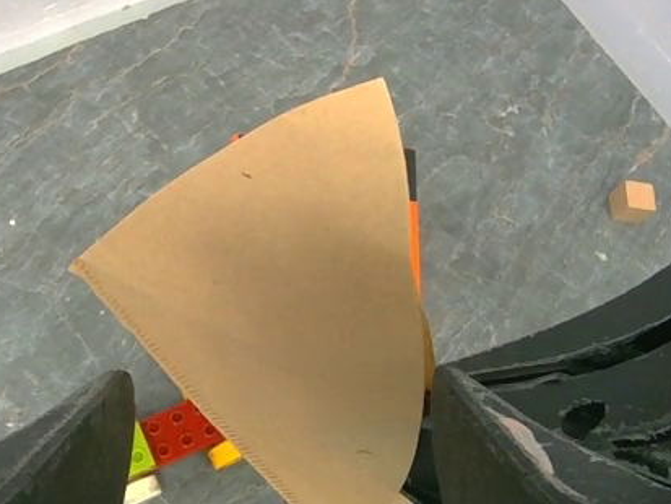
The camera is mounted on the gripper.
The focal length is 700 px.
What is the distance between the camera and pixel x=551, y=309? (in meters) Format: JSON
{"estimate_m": 0.564}
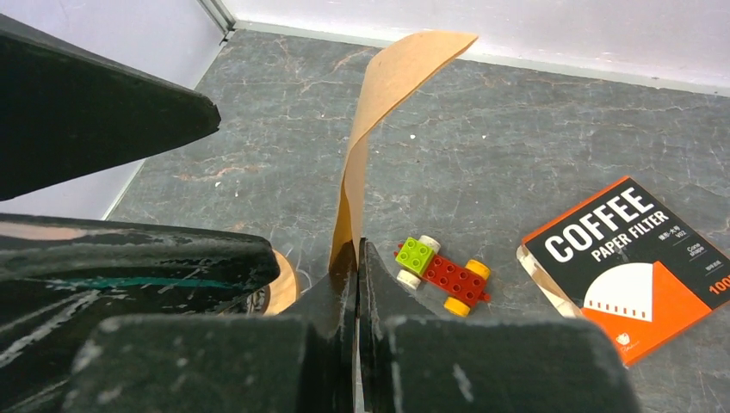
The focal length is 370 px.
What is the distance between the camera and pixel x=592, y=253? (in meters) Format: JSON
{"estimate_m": 0.355}
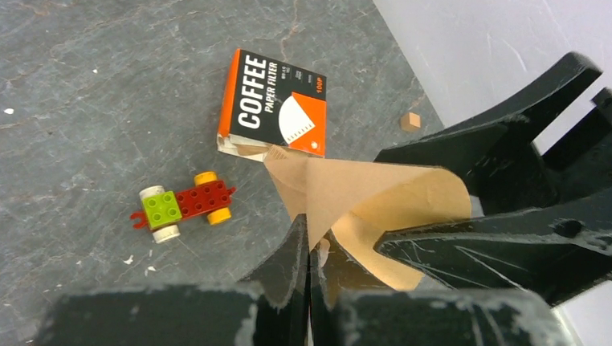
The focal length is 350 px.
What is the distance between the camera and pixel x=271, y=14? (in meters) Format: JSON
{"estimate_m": 0.579}
